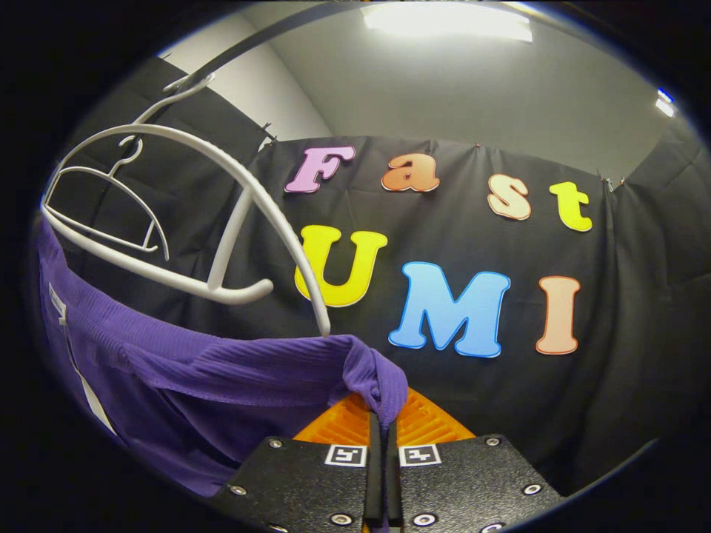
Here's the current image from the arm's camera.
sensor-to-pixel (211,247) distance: 92 centimeters.
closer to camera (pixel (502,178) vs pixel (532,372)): Pixel (532,372).
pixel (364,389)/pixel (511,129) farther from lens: Pixel (511,129).
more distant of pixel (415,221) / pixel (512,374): Pixel (415,221).
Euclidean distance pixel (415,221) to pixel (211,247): 87 centimeters.
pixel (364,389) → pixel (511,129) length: 271 centimeters.
